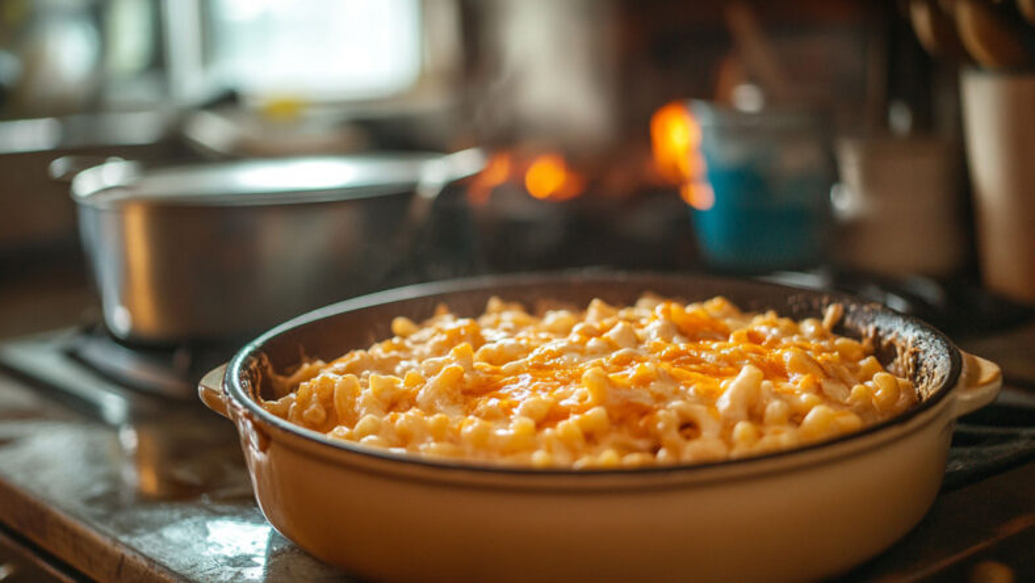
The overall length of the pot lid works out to 25 centimeters.
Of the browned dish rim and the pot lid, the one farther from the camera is the pot lid.
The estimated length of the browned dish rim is 33 centimeters.
